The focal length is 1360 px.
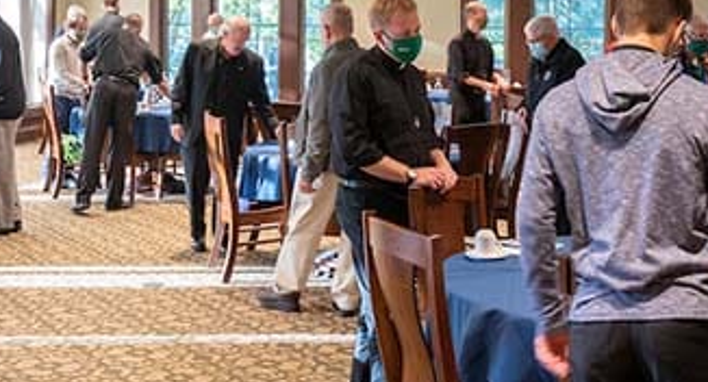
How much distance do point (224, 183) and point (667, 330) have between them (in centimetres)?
501

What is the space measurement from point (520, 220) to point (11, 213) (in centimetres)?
674

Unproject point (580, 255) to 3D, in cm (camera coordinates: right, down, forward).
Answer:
(46, 13, 281)

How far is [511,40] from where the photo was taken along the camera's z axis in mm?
16996

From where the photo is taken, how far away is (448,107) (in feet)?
38.7

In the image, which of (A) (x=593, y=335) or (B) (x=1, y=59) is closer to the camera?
(A) (x=593, y=335)

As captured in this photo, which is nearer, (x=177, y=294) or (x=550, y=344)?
(x=550, y=344)

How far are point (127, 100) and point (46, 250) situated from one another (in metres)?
1.95

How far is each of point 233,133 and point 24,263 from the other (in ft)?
4.88

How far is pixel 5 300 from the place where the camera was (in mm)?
7047

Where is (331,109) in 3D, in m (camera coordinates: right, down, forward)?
(-0.09, -0.30, 5.06)

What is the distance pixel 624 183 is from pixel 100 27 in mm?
8024

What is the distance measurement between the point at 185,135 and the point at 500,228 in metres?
2.21

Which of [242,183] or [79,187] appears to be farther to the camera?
[79,187]

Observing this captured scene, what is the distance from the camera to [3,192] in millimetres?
8969

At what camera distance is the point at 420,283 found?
11.7ft

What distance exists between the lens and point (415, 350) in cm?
368

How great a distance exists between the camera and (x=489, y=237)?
4294 millimetres

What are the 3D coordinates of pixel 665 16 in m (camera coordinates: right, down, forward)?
(0.64, -0.36, 2.81)

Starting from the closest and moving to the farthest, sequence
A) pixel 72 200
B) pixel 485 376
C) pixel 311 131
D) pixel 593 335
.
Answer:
pixel 593 335 → pixel 485 376 → pixel 311 131 → pixel 72 200

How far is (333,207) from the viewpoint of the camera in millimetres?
6893

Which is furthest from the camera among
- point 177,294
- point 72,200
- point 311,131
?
point 72,200

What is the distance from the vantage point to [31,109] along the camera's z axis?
16.1 meters
